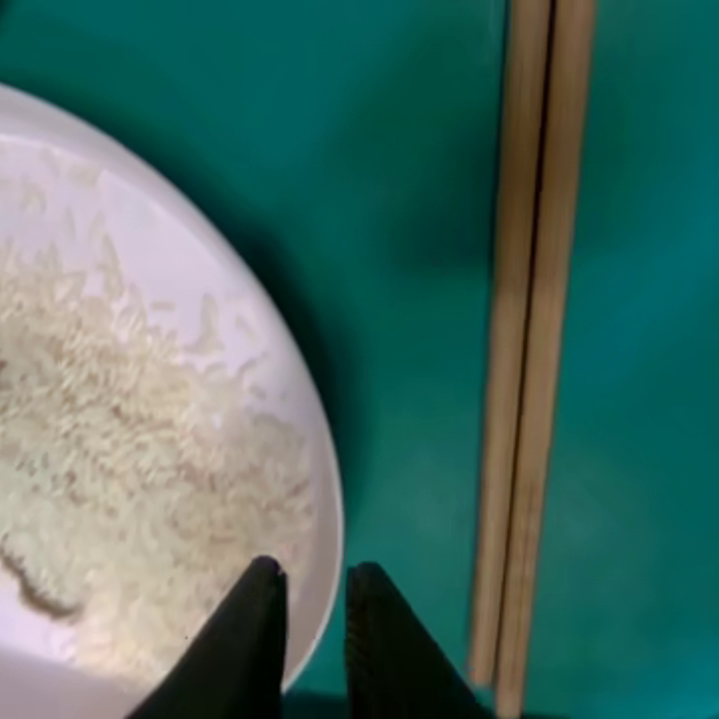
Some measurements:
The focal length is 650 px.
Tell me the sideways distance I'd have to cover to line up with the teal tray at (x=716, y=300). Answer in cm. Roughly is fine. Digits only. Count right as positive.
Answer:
+8
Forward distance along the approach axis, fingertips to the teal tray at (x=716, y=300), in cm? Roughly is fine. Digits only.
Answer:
5
